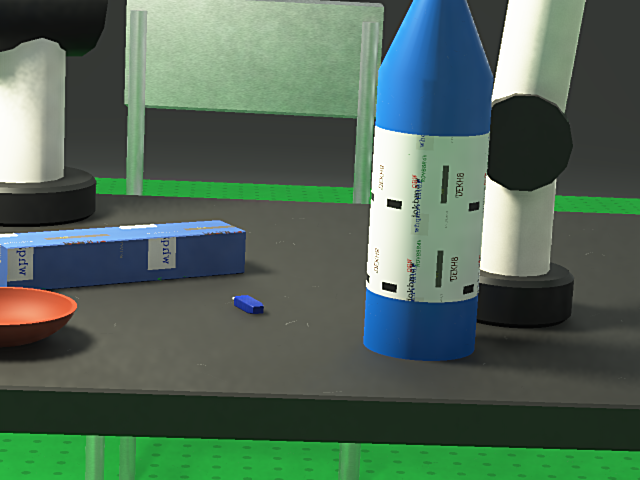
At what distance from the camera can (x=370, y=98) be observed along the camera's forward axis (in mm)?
2669

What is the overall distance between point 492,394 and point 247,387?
152mm

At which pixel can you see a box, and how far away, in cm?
[120, 255], 123.8 cm

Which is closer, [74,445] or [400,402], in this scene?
[400,402]

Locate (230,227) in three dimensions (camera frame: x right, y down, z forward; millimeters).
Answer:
(-72, -10, 1301)

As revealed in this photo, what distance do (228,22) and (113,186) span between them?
9.980ft

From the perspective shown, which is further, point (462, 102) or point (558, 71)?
point (558, 71)

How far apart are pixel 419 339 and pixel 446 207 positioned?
9.0 centimetres

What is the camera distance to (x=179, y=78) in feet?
8.794

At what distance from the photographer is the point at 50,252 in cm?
120.8

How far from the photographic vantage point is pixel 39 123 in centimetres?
144.4

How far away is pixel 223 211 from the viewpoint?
1547 millimetres

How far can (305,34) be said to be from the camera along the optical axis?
8.732 feet

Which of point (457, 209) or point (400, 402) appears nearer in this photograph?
point (400, 402)

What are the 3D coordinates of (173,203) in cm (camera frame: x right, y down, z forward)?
(-14.2, -3.5, 157.4)

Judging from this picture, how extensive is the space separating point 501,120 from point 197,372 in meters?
0.291

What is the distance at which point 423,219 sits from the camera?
105.6 centimetres

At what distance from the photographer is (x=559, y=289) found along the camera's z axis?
117.3 cm
